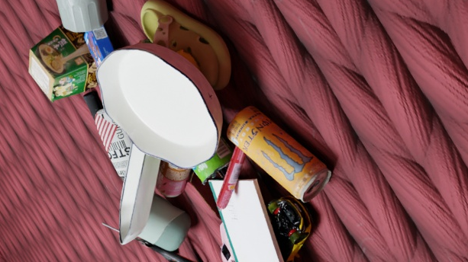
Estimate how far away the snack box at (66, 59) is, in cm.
130.4
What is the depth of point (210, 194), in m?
1.162
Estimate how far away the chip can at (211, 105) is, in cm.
108.7
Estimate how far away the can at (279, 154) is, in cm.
94.2
